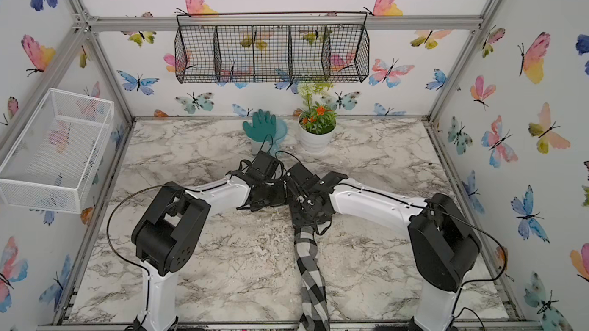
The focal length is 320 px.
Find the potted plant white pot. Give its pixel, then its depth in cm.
(316, 125), 102.5 cm
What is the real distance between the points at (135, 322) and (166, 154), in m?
0.591
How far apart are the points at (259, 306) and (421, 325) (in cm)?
37.5
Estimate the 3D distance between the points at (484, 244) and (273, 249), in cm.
63.9
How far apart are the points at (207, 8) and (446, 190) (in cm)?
93.9
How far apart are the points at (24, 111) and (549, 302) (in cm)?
128.6
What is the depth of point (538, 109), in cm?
77.3
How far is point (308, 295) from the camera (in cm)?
79.2
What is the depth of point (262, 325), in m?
0.794
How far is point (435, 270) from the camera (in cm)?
49.3
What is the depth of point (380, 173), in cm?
107.3
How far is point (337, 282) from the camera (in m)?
0.854
